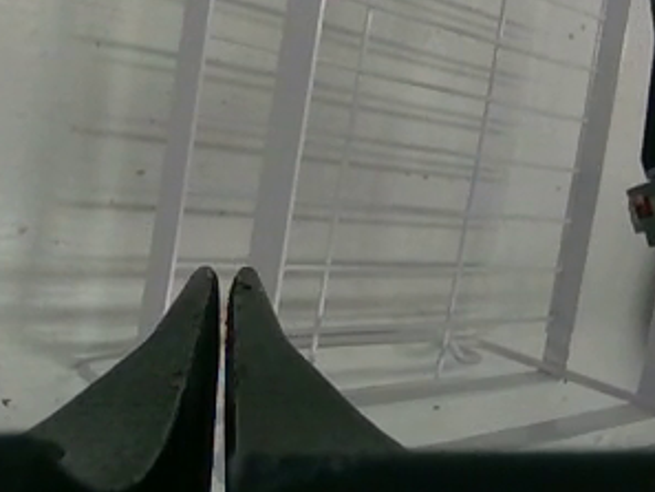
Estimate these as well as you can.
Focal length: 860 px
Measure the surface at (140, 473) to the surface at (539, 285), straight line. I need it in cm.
48.3 cm.

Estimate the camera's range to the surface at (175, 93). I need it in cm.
31.3 cm.

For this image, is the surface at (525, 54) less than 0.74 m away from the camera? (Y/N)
Y.

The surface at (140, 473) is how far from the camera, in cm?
7.1 cm.

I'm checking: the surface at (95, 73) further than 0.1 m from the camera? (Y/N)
Y.

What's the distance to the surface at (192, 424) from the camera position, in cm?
9.3 cm.

